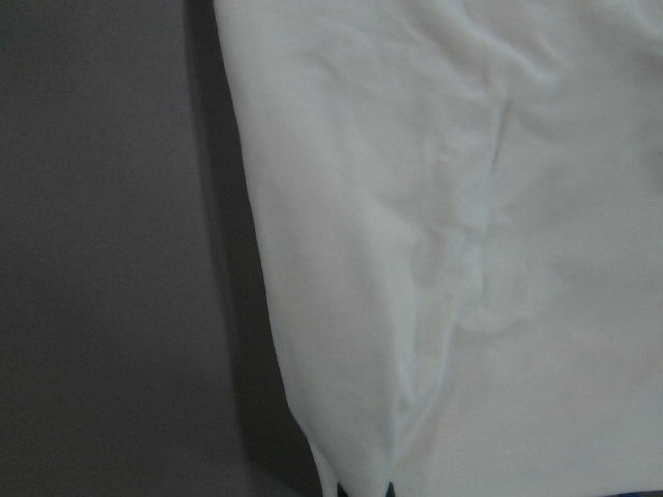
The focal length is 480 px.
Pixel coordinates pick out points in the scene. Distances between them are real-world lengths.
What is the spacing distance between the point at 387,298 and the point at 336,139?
0.175 ft

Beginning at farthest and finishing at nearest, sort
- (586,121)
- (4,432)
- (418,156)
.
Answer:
(586,121) > (418,156) > (4,432)

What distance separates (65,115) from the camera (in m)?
0.141

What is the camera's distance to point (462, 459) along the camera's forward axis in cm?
17.2

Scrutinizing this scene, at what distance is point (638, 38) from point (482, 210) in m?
0.106

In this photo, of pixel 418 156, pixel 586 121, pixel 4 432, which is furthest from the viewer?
pixel 586 121

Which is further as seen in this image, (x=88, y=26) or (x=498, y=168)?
(x=498, y=168)

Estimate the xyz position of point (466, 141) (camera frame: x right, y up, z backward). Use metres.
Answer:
(0.048, 0.039, -0.172)

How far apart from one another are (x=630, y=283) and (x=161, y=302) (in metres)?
0.180

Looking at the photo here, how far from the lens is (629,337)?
7.66 inches

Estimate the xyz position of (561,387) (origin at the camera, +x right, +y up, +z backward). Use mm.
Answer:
(88, -52, -185)

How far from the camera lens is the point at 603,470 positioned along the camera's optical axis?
0.189 meters

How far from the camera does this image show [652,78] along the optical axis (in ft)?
0.649

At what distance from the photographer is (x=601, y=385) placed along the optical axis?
0.190 metres

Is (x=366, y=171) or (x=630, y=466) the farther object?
(x=630, y=466)

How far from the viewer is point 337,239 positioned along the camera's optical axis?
148mm

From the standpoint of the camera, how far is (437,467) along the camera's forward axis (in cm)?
16.9

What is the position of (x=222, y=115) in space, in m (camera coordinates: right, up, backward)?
(-0.035, 0.043, -0.153)

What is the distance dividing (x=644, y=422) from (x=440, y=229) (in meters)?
0.122

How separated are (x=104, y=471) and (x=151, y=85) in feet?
0.383

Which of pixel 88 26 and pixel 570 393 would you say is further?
pixel 570 393

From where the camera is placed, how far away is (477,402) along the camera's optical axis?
17.4 centimetres

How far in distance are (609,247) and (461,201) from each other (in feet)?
0.234
